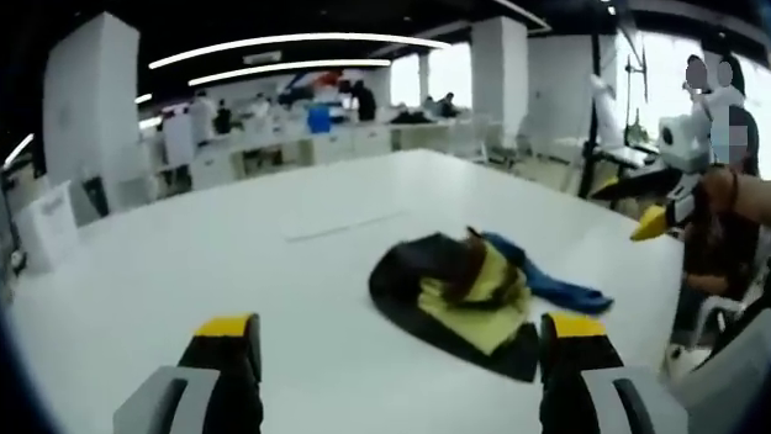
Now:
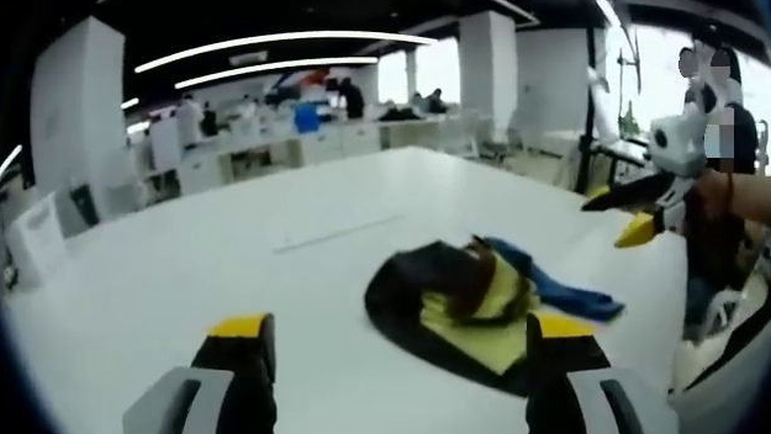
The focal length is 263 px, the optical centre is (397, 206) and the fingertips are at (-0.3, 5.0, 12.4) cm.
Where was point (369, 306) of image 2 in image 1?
[373, 290]
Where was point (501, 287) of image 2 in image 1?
[490, 274]
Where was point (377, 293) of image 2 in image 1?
[381, 278]
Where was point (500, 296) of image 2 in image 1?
[489, 281]
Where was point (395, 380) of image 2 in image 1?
[393, 356]
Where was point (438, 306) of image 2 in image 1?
[434, 290]
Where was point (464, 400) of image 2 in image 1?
[458, 380]
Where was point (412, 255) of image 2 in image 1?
[413, 245]
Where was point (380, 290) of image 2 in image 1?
[384, 275]
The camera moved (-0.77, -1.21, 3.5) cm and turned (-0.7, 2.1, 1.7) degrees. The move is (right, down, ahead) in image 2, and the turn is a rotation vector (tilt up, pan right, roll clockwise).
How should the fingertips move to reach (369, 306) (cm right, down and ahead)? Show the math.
In image 1: (373, 290)
Lens distortion: too large to triangulate
Depth by eye ≈ 29.0 cm
Right of the camera ≈ -3.3 cm
Down from the camera ≈ 11.7 cm
From the fingertips = (right, down, depth) − fingertips = (-3.3, 11.7, 29.0) − (-0.3, 5.0, 12.4) = (-3.0, 6.7, 16.6) cm
Would the fingertips close on that exact spot? no
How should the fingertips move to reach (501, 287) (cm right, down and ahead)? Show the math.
In image 1: (490, 274)
Lens distortion: too large to triangulate
Depth by eye ≈ 22.7 cm
Right of the camera ≈ 9.8 cm
Down from the camera ≈ 7.7 cm
From the fingertips = (right, down, depth) − fingertips = (9.8, 7.7, 22.7) − (-0.3, 5.0, 12.4) = (10.1, 2.7, 10.3) cm
Would the fingertips close on that exact spot? no
